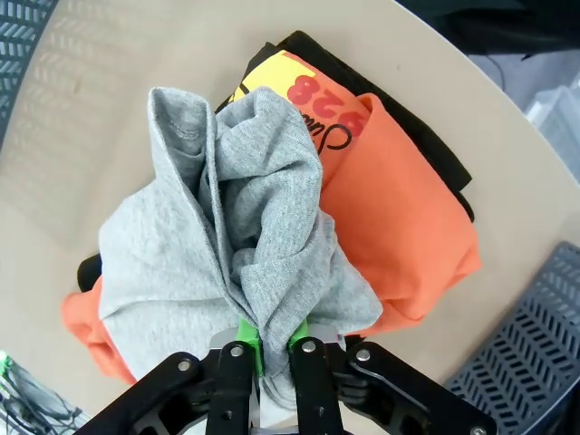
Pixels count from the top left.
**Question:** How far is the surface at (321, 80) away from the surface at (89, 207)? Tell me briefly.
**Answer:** Straight line: 229 millimeters.

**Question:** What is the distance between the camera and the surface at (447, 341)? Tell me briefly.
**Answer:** The surface at (447, 341) sits about 296 millimeters away.

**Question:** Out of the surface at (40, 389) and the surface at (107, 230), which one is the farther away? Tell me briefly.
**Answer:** The surface at (40, 389), it's more distant.

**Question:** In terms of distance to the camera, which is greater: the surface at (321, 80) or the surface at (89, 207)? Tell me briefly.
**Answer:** I think the surface at (89, 207).

